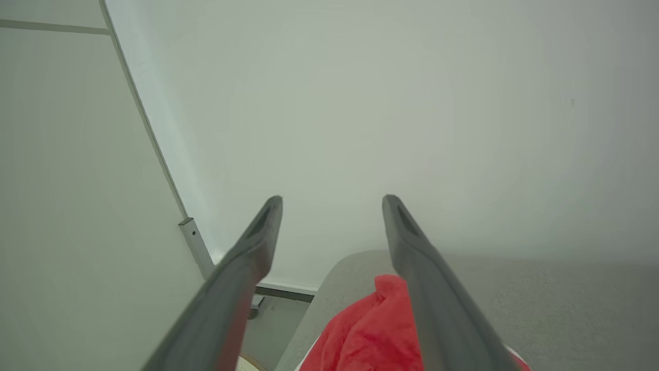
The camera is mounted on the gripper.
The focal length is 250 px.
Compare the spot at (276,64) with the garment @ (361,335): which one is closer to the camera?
The garment @ (361,335) is closer.
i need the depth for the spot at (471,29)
Somewhere near 42.9 cm.
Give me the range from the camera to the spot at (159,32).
Depth: 62.0 cm.
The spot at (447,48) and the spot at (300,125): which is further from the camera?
The spot at (300,125), it's more distant.
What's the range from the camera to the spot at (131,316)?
The camera is 62.2 cm from the spot at (131,316).
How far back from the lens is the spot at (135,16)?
The spot at (135,16) sits about 60.3 cm away.
